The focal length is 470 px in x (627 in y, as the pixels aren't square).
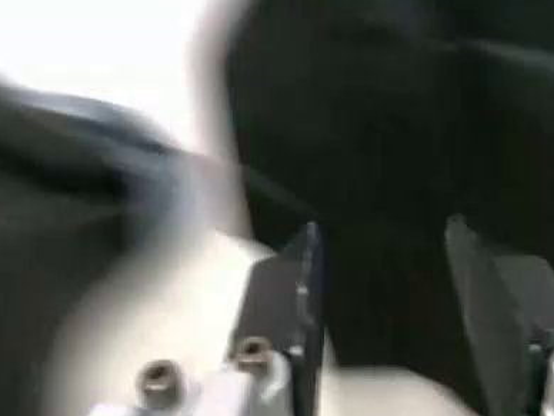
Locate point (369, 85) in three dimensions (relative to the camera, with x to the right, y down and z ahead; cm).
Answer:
(6.7, -6.6, 33.5)

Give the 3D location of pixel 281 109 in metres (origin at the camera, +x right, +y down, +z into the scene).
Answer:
(0.005, -0.057, 0.371)

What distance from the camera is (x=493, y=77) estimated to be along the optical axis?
29.1cm

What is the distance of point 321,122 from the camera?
359mm

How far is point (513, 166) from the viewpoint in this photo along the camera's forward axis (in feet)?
0.99

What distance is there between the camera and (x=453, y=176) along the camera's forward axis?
325mm

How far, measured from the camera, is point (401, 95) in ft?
1.07

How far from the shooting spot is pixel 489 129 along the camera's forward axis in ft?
0.99

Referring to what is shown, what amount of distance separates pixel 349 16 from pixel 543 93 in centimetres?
13.6

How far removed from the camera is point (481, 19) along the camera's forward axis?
285 mm

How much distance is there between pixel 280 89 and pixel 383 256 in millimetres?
130

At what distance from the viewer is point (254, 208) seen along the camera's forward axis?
412 millimetres

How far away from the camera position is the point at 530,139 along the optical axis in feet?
0.96

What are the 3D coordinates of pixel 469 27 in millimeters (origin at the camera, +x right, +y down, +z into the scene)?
(124, -87, 291)
